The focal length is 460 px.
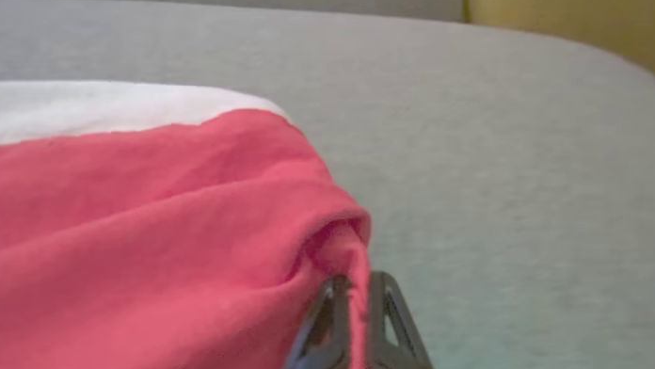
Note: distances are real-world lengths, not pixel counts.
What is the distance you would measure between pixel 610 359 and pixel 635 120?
0.157m

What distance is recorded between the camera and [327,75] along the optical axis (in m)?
0.233

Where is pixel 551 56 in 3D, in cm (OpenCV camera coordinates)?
(13.6, -7.7, 28.5)

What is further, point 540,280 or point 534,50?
point 534,50

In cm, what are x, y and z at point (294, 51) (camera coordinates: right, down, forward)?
(-1.6, -6.6, 24.6)

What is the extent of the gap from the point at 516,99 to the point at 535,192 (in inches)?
2.69

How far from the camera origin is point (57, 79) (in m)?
0.207

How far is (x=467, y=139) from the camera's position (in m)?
0.207

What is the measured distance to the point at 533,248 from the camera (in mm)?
167

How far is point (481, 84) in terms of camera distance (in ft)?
0.803

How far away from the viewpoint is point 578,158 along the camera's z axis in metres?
0.208

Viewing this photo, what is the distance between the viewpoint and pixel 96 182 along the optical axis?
0.148m

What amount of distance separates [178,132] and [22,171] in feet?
0.158

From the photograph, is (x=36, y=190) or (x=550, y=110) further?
(x=550, y=110)

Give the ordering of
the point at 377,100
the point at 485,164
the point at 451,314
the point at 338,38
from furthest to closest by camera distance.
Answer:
the point at 338,38 → the point at 377,100 → the point at 485,164 → the point at 451,314

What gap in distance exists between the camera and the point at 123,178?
14.9 cm

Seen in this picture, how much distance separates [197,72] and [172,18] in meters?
0.055

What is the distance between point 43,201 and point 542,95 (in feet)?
0.747

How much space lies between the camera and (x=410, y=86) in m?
0.233

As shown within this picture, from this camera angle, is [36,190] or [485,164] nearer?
[36,190]

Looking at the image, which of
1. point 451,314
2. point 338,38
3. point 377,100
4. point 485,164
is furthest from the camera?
point 338,38

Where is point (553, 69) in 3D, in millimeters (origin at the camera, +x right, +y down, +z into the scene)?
(131, -66, 272)

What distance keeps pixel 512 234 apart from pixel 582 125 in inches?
3.70
